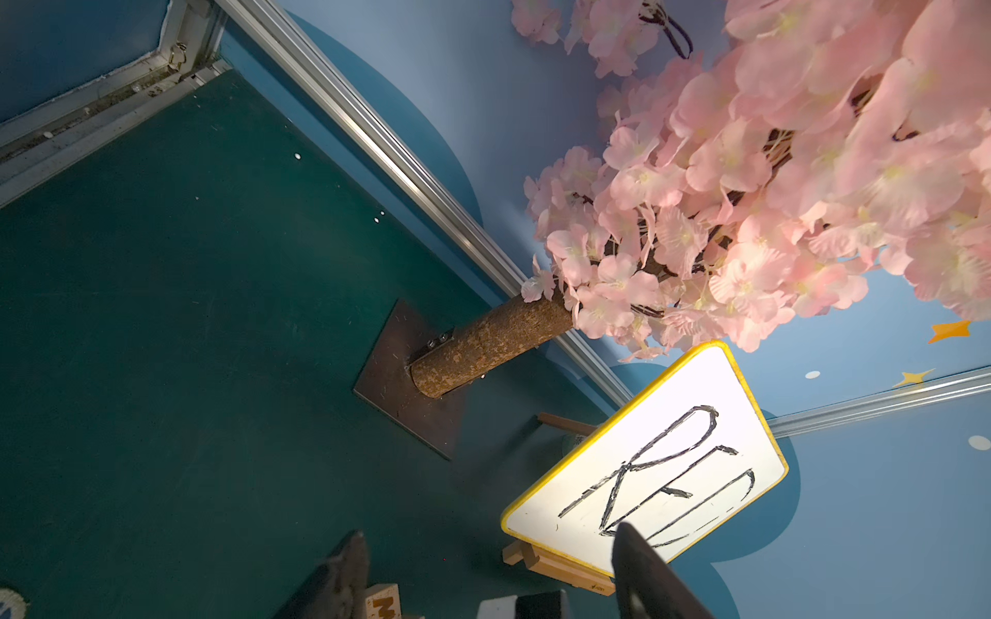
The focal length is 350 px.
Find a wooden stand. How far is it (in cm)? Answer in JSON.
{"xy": [548, 564], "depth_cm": 38.8}
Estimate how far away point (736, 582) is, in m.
0.765
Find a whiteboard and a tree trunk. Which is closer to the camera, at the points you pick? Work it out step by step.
Whiteboard: at (683, 458), depth ~ 38.8 cm
Tree trunk: at (517, 325), depth ~ 32.2 cm
Comparison: 32.2 < 38.8
Closer to the camera: tree trunk
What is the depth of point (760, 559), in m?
0.757
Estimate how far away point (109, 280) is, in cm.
23.7
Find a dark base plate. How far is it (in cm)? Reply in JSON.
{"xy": [428, 418], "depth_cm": 40.1}
